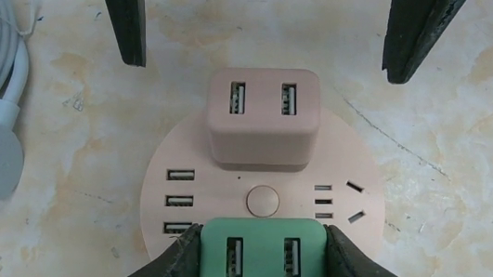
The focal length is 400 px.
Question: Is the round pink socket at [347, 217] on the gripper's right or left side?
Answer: Right, no doubt.

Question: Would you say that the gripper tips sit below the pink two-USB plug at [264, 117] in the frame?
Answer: Yes.

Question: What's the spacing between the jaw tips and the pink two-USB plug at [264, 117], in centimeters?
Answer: 4.4 cm.

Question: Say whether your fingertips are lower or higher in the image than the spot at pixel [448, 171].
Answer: The fingertips are lower in the image.

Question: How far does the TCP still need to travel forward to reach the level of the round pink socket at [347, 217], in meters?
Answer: I'd say 0.021 m.

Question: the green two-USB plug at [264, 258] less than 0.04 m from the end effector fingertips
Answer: yes

